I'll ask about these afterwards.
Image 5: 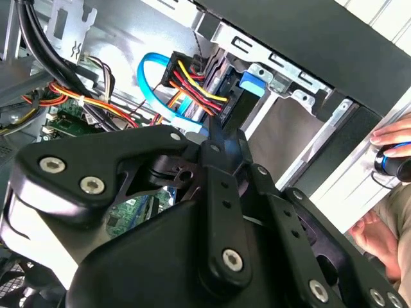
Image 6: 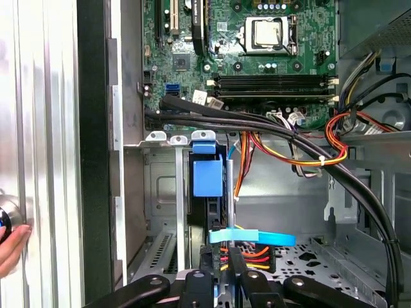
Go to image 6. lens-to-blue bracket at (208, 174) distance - 18.2 centimeters
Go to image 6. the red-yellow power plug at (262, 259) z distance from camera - 19.1 centimeters
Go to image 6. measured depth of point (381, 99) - 32.7 centimeters
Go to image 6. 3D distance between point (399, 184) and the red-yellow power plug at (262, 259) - 17.1 centimeters
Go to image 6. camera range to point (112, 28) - 17.0 centimeters
